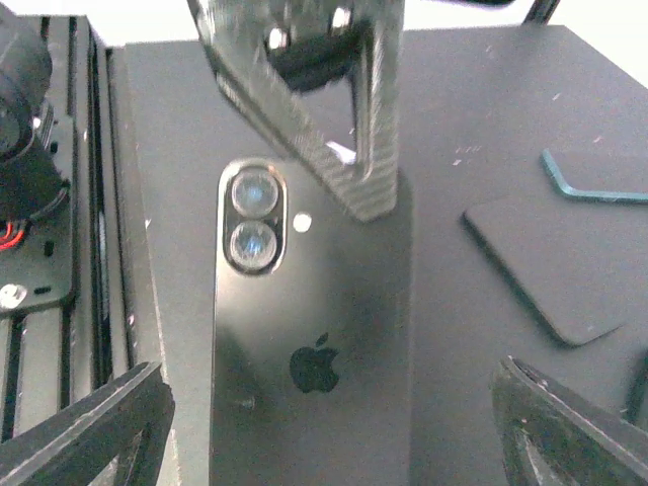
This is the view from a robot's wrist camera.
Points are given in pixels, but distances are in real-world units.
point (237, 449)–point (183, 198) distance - 252 millimeters
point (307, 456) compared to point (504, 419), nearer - point (504, 419)
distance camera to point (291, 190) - 137 millimeters
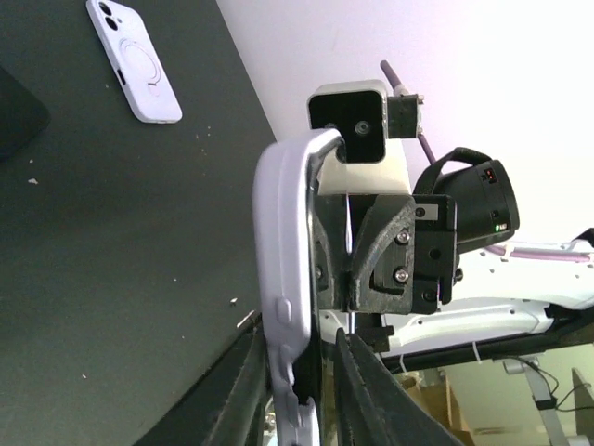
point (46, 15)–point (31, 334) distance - 306 millimeters
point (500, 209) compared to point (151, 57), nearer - point (500, 209)
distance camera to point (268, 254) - 82 millimeters
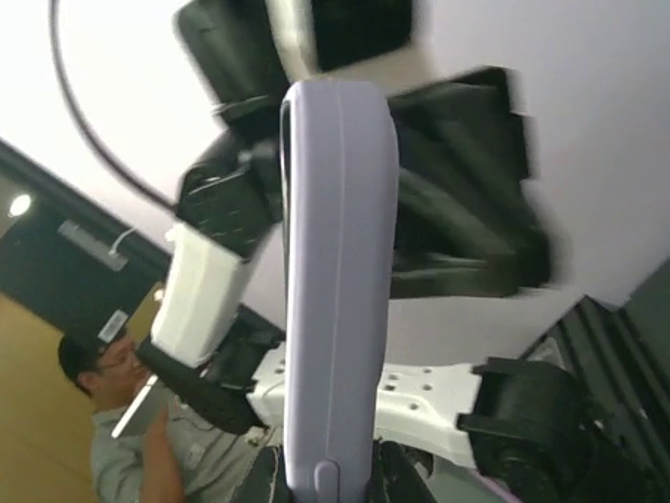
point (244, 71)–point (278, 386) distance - 289 millimeters
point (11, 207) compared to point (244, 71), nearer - point (244, 71)
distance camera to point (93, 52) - 676 millimeters
